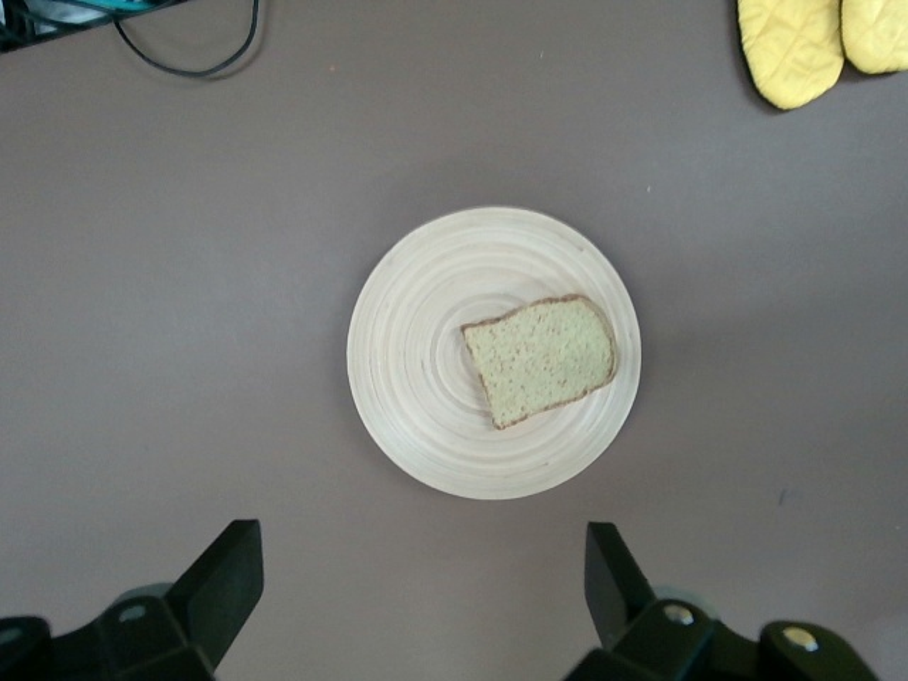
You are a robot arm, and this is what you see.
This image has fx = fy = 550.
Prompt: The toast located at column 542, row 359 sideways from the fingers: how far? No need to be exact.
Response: 10 cm right

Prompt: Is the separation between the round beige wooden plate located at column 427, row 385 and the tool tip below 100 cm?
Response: yes

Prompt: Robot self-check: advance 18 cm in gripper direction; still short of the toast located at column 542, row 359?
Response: yes

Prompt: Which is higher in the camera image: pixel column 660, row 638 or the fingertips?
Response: the fingertips

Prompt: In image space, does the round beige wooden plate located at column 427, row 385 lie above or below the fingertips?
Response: above

